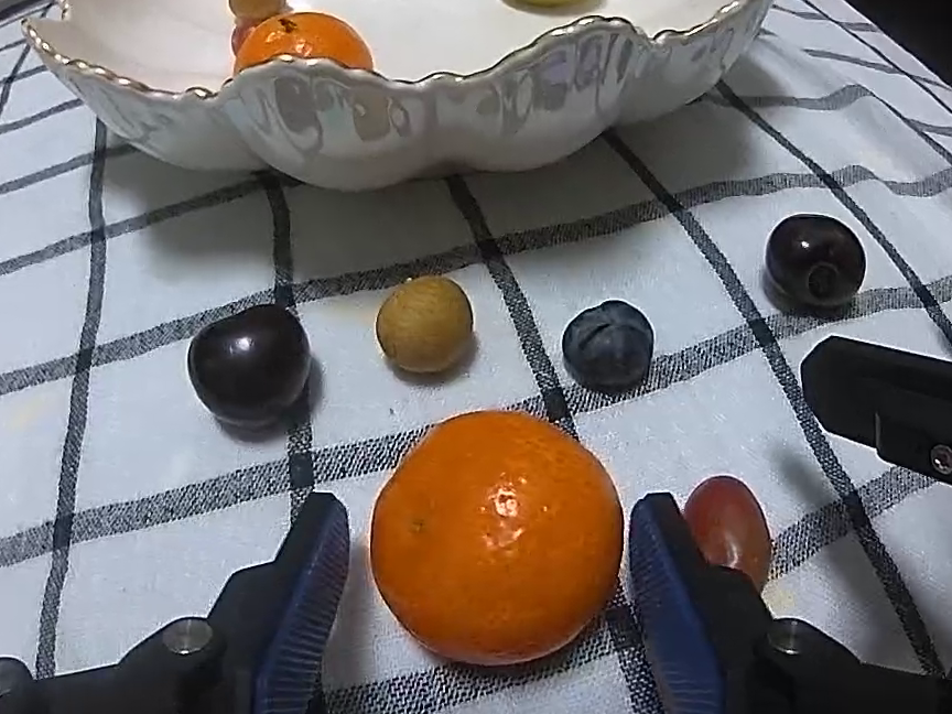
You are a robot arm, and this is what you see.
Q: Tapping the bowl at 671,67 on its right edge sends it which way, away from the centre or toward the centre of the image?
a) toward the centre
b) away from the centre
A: a
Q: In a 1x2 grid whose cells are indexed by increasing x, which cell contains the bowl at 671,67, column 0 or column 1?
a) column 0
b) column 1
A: b
